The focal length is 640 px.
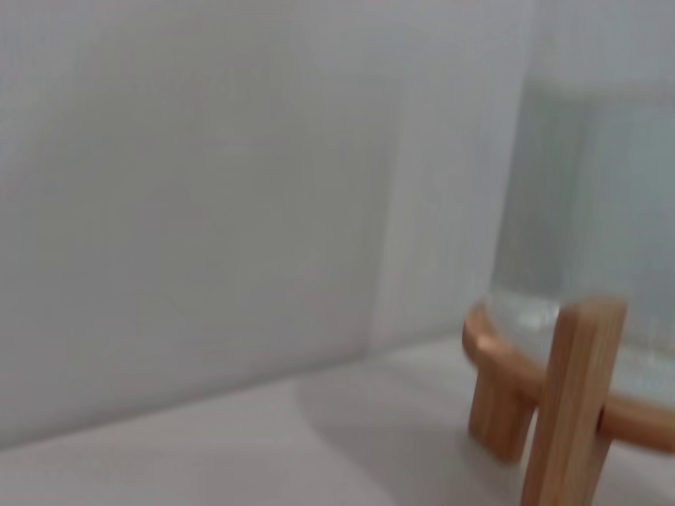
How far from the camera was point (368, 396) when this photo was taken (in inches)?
17.06

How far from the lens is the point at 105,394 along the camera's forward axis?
38.7 centimetres

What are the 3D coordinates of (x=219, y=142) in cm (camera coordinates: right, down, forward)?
(-6.6, -6.8, 38.5)

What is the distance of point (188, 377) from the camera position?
42.2 centimetres

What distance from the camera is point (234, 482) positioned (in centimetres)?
33.1

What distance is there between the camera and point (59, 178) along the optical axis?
0.334m

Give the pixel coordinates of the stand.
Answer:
(570, 391)

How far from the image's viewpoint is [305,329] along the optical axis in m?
0.476

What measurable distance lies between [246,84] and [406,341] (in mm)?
255

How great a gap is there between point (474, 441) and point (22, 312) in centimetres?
26.9

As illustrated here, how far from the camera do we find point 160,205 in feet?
1.225

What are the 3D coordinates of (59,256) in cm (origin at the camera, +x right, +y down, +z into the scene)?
(-14.5, 0.0, 34.6)

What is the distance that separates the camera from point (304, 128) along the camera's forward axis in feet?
1.382

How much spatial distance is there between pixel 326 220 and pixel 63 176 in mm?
183

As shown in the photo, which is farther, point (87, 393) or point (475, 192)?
point (475, 192)

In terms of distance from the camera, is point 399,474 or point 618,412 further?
point 399,474

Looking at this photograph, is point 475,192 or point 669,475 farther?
point 475,192

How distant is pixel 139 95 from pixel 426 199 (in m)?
0.254
